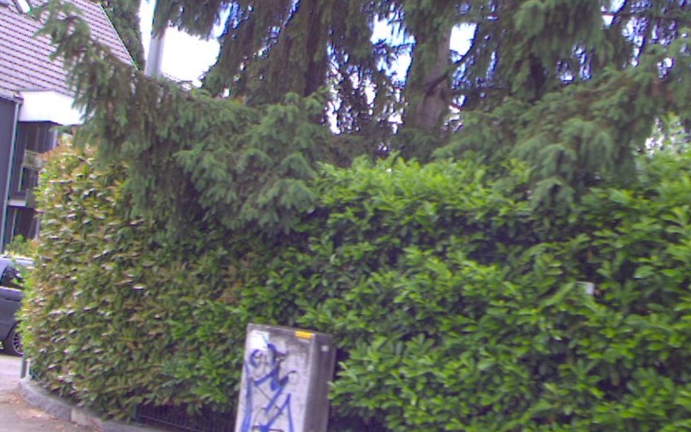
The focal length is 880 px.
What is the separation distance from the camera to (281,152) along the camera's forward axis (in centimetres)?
673

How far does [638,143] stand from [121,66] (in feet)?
11.7

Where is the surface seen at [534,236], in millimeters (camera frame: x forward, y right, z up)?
(5808, 1253, -130)

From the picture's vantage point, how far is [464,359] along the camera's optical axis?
18.8ft

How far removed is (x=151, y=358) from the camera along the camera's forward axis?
7236 mm

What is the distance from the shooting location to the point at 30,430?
727 centimetres

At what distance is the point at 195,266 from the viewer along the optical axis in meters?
6.98

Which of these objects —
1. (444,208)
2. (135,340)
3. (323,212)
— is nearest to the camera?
(444,208)

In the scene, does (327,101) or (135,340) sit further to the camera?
(135,340)

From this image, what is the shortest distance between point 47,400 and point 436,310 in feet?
14.4

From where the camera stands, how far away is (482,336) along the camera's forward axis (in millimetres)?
5664

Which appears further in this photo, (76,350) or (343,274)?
(76,350)

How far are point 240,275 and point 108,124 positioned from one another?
147 centimetres

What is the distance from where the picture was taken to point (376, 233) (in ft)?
21.2

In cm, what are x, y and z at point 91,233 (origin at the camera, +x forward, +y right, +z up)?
(819, -236, -17)

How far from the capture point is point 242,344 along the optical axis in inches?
265

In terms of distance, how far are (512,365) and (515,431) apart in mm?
416

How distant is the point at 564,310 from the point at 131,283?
377 cm

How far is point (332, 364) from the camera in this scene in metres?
6.23

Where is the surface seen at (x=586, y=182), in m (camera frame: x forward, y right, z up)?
(5.74, 1.57, 0.20)

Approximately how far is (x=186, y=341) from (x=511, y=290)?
2.79m

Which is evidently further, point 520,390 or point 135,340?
point 135,340

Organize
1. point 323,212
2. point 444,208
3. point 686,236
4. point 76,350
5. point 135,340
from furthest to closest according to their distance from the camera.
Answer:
point 76,350 → point 135,340 → point 323,212 → point 444,208 → point 686,236
